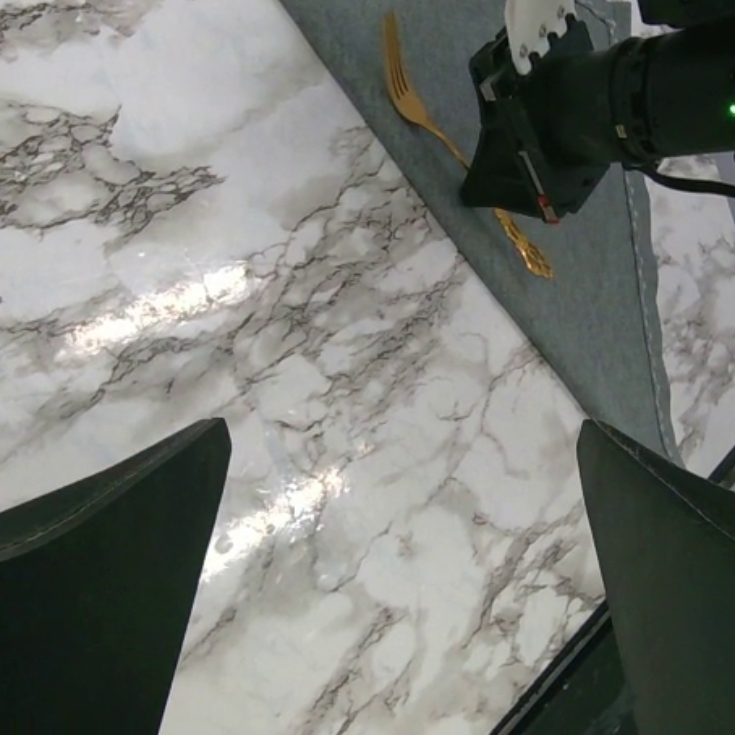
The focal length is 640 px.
Pick whichever of the gold fork at (403,96) and the dark grey napkin at (591,318) is closer to the fingertips.
=> the gold fork
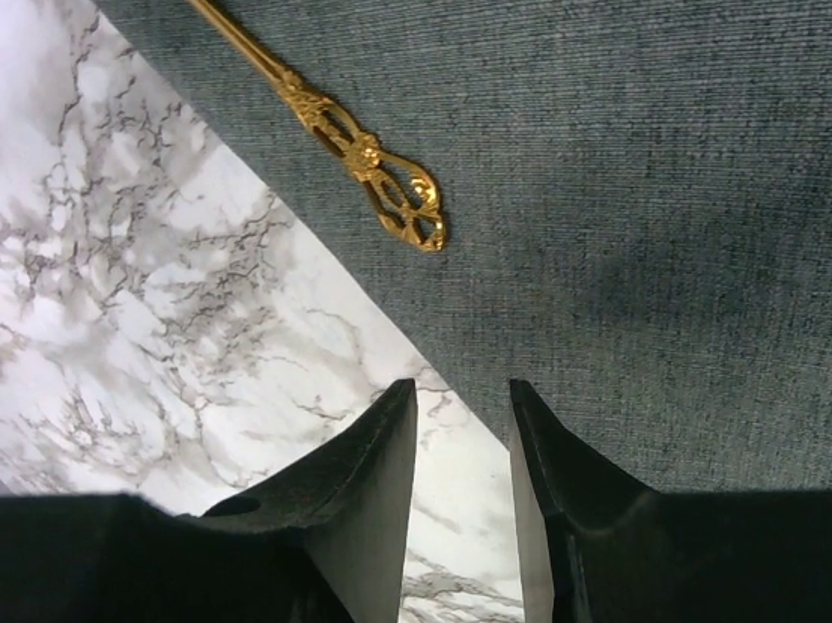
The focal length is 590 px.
Pick whichever of the golden fork at (409,211) and the cloth at (694,154) is closer to the fingertips.
=> the golden fork
